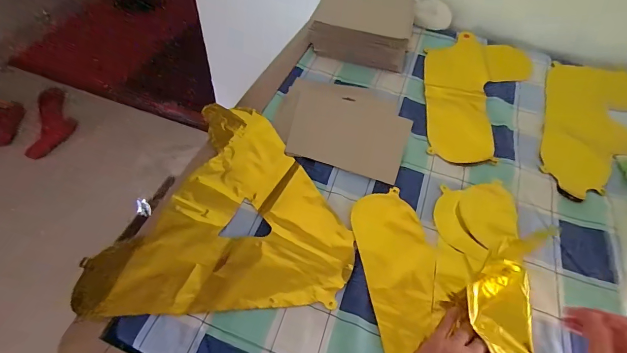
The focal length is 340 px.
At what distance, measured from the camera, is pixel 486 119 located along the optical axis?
2.156ft

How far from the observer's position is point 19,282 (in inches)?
15.30

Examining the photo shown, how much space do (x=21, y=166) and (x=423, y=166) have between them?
0.525m

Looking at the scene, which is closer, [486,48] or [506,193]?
[506,193]

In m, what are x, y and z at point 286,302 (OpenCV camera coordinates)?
(-0.034, 0.161, 0.437)

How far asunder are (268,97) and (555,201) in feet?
1.741

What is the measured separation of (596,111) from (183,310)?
86.5 cm

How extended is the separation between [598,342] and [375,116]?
44.4 centimetres

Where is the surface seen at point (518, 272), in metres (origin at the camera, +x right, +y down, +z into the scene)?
(0.285, 0.134, 0.476)

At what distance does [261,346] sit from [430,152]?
0.412 m

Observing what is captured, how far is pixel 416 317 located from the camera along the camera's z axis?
43.7 cm

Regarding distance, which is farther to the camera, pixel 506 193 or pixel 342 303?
pixel 506 193

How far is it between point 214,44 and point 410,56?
705 mm

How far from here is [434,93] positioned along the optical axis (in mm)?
704

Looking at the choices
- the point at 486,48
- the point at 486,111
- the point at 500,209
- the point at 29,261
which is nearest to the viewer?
the point at 29,261

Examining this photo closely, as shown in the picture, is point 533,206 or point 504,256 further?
point 533,206

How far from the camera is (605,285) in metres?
0.478

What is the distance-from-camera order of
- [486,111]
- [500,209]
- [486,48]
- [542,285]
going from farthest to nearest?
[486,48] > [486,111] > [500,209] > [542,285]

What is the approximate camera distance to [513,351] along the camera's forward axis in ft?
1.343

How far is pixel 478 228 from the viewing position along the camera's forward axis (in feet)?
1.705

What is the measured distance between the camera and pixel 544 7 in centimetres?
82.3

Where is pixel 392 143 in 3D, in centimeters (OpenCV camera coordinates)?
(13.9, -5.9, 60.5)

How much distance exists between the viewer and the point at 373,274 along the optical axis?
1.512 feet
